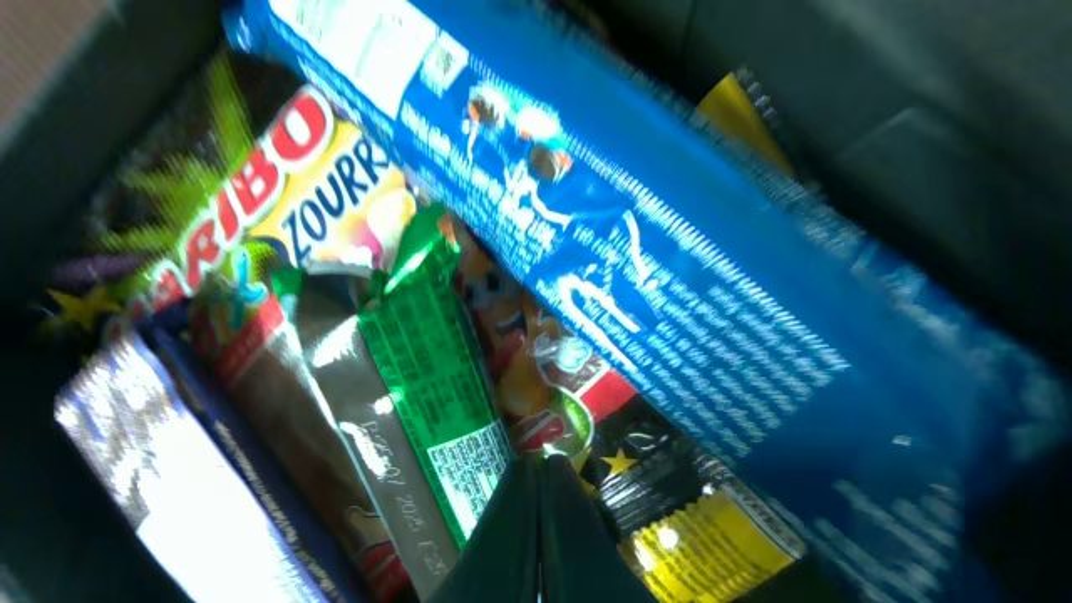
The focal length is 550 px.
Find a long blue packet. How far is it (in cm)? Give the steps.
Position in the image: (627, 215)
Edges: (584, 336), (743, 154)
Span in pixels = sqrt((743 - 584)^2 + (336 - 154)^2) = 242 px
Actual span ≈ 3.8 cm
Depth = focal length * actual span / span in pixels = 550 * 3.8 / 242 = 8.6 cm
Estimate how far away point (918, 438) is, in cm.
7.6
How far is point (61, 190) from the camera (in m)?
0.120
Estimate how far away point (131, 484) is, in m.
0.122
